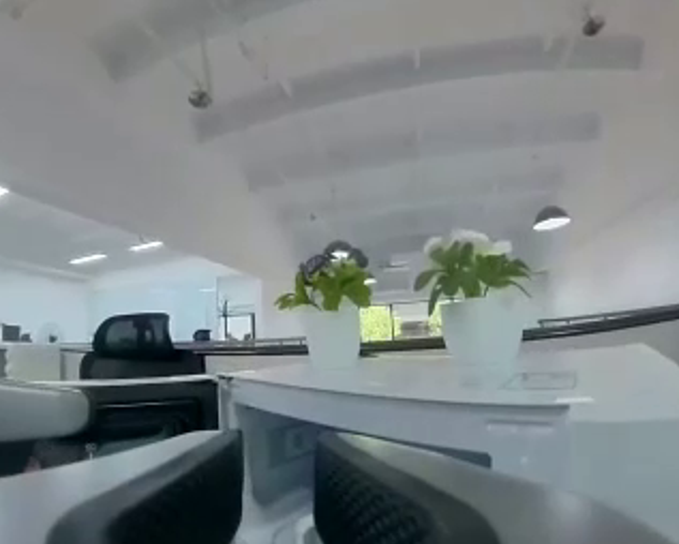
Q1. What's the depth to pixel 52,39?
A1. Approximately 68.0 in

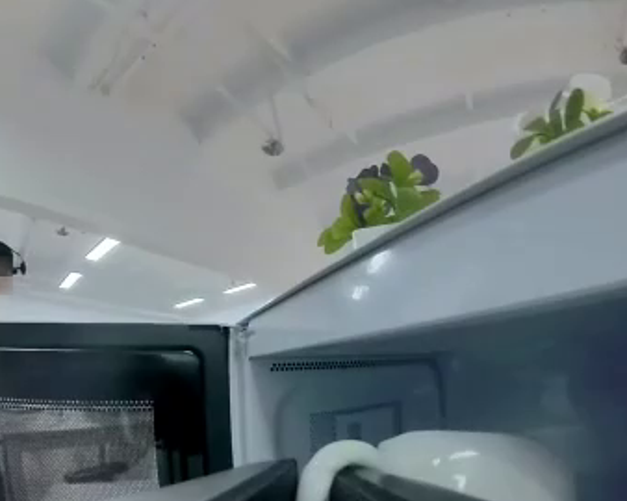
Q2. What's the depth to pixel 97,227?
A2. Approximately 88.8 in

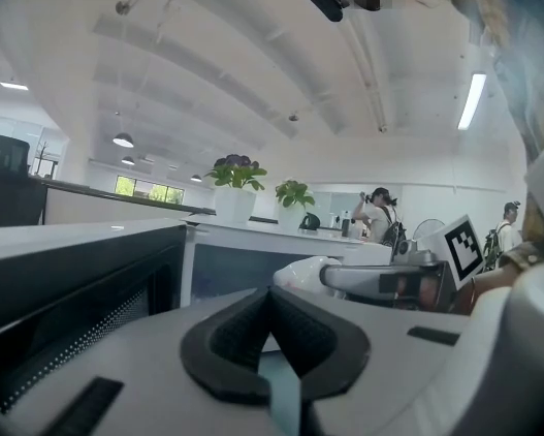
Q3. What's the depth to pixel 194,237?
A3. Approximately 8.0 in

